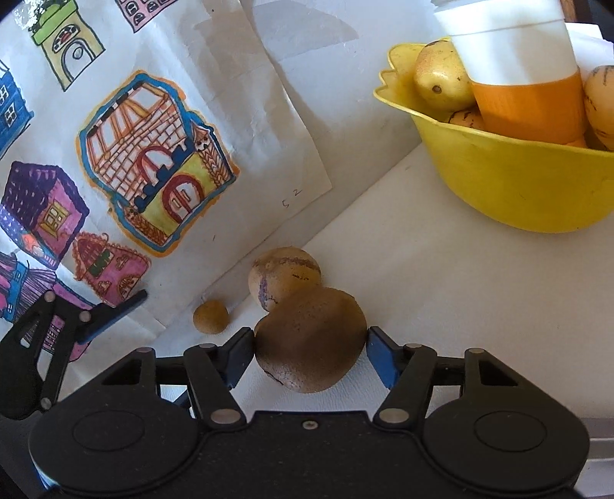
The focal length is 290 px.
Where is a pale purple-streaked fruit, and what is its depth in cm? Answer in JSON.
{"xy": [284, 276], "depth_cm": 18.3}
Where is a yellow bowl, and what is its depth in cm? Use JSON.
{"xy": [519, 185], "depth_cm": 11.3}
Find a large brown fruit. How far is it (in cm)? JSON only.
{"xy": [310, 337], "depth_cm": 12.6}
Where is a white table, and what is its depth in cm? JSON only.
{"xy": [402, 287], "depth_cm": 18.1}
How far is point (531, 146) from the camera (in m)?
0.08
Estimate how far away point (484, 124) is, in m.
0.15
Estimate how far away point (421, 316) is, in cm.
16.4
